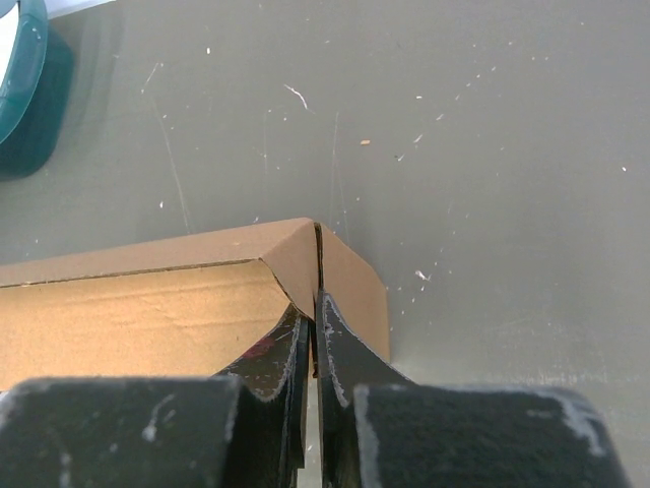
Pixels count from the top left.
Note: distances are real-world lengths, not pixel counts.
Measured point to point, pixel column 179, row 164 and pixel column 370, row 84 are 213 mm apart.
Between pixel column 452, row 304 and pixel column 490, row 98, the distance is 182 mm.
Pixel column 563, row 368 and pixel column 323, row 364 are 262 mm apart.
In the comparison between pixel column 452, row 304 and pixel column 431, row 71, the closer to the camera is pixel column 452, row 304.
In terms of distance to the camera, between pixel column 179, row 164 and pixel column 563, row 368 the larger belongs to pixel column 179, row 164.
As for pixel column 490, row 98 and pixel column 323, row 364, the farther away is pixel column 490, row 98.
